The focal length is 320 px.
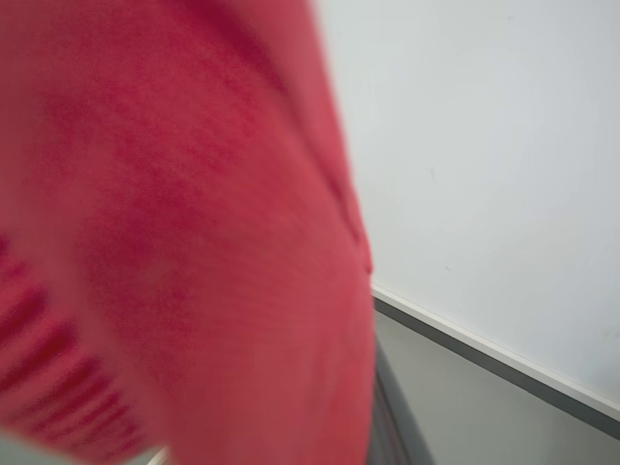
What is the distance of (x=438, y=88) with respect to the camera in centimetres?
52.8

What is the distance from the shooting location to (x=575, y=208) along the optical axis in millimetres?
457

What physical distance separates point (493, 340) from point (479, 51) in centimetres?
53.4

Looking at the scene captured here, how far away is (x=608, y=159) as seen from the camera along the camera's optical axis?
0.41 meters

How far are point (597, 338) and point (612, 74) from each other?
412 mm

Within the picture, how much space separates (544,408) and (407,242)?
1.353ft

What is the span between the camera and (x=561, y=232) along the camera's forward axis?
479mm

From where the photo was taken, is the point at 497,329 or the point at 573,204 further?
the point at 497,329

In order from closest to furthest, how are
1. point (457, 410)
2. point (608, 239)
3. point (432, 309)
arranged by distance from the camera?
point (608, 239), point (457, 410), point (432, 309)

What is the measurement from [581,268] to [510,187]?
173 millimetres

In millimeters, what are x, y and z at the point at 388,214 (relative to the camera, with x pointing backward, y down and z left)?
(-682, -40, -169)

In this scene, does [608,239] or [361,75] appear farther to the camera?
[361,75]

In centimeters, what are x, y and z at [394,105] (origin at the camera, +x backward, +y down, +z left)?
(-58.7, -23.1, -15.5)

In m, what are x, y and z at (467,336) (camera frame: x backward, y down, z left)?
(-0.654, 0.224, -0.341)

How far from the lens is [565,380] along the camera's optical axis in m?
0.55

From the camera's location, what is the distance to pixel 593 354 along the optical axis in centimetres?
50.6

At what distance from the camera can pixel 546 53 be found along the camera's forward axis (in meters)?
0.42

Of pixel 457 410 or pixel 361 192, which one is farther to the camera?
pixel 361 192

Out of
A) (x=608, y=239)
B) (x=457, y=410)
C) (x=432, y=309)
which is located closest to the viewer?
(x=608, y=239)

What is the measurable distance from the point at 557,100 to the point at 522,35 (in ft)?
0.33

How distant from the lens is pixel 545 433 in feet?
1.66

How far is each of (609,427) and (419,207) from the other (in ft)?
1.76

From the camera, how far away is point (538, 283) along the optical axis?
52.8 centimetres
